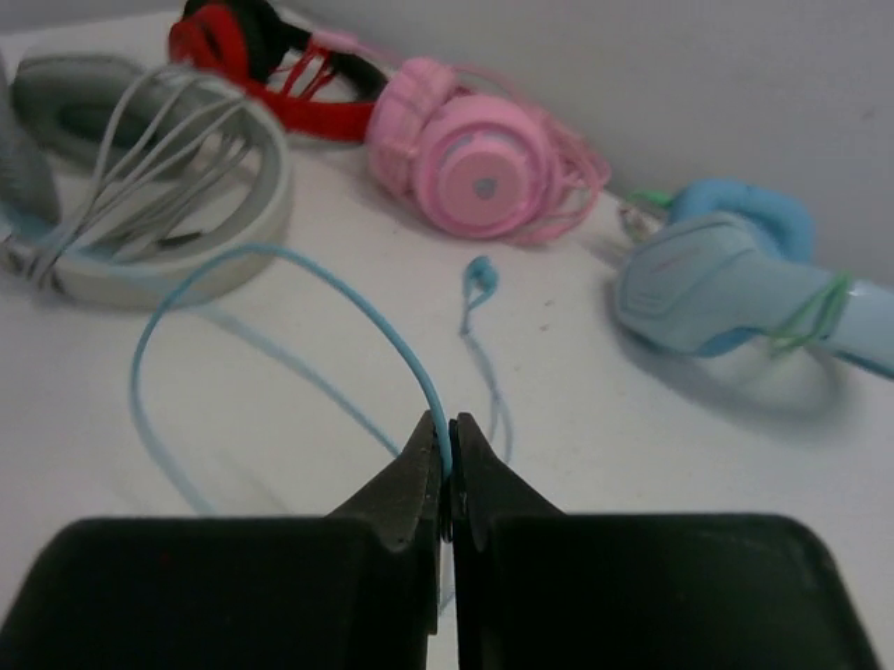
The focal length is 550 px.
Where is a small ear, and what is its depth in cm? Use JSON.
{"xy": [780, 217], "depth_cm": 40.5}
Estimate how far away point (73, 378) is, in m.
0.295
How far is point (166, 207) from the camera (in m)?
0.384
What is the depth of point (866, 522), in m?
0.338
